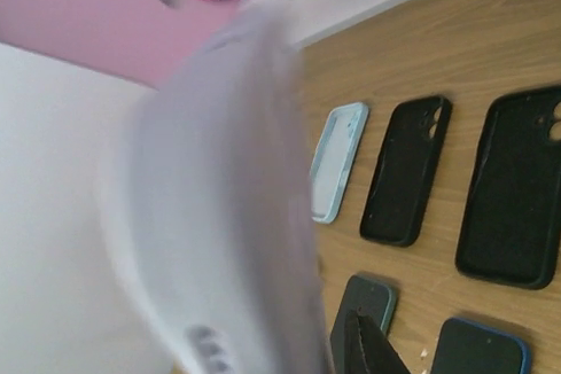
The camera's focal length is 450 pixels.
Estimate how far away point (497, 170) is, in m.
0.35
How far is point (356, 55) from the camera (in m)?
0.62
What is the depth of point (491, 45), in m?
0.41
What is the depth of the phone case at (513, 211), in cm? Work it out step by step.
Real size ≈ 15.1 cm
Edges: (501, 282), (536, 91)
Size in pixels = √((536 - 501)² + (282 - 91)²) = 194 px
Distance = focal length · real size / size in pixels = 450 · 15.1 / 194 = 35.0 cm
